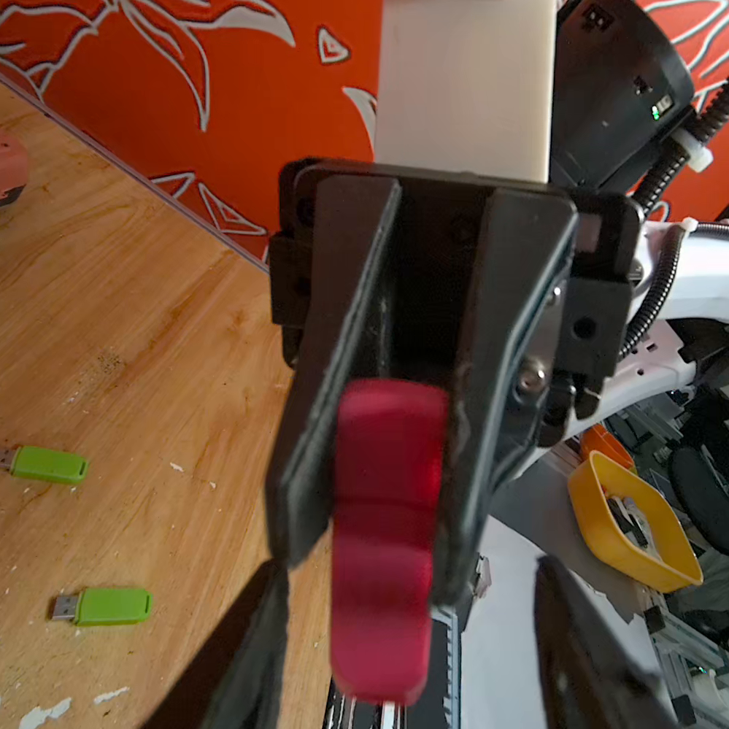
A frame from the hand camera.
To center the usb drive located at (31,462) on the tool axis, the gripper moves 26.4 cm left and 15.8 cm down.
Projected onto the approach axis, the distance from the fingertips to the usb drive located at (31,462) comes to 19.6 cm.
